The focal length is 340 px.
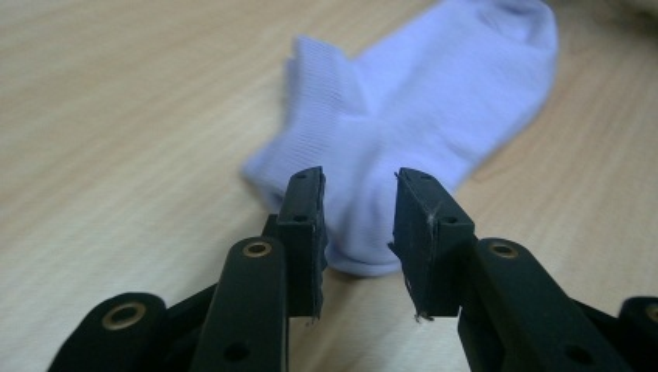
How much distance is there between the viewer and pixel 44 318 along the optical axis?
10.5 centimetres

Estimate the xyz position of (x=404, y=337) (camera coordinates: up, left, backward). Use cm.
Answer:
(-5.2, -2.6, -11.6)

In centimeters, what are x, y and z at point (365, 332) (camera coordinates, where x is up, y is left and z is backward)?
(-5.0, -1.2, -11.5)

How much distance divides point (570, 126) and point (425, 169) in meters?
0.096

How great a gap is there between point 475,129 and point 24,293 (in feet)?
0.604

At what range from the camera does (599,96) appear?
18.8 cm

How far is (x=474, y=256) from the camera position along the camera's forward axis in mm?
70

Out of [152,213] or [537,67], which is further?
[537,67]

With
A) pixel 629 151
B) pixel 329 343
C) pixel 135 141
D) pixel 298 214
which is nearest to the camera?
pixel 298 214

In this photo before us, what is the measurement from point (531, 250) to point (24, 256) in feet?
0.616

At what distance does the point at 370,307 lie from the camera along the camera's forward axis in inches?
4.69

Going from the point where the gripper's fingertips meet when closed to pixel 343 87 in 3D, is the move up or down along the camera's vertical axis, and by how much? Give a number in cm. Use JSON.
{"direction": "up", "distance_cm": 4.7}

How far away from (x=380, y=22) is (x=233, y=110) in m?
0.104

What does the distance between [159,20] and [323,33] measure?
0.279 feet

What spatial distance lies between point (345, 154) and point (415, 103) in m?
0.057

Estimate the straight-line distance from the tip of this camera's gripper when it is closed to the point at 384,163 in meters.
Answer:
0.027

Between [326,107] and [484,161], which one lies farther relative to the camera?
[484,161]

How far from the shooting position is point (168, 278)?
4.52 inches

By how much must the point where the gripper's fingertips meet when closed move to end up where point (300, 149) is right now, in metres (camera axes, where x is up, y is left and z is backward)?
(0.020, 0.020, -0.003)

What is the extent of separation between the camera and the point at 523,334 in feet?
0.165

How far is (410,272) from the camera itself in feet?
0.283

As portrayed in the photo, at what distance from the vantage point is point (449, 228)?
7.2 centimetres

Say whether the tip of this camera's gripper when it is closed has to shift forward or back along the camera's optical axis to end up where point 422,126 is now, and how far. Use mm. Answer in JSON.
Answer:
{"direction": "forward", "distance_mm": 36}

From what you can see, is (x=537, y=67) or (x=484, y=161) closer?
(x=484, y=161)

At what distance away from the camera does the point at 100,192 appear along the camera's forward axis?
0.412ft

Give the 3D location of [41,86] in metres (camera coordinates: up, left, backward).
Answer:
(0.043, 0.124, -0.144)

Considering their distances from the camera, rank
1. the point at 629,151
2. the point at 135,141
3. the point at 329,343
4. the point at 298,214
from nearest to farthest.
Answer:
the point at 298,214 < the point at 329,343 < the point at 135,141 < the point at 629,151
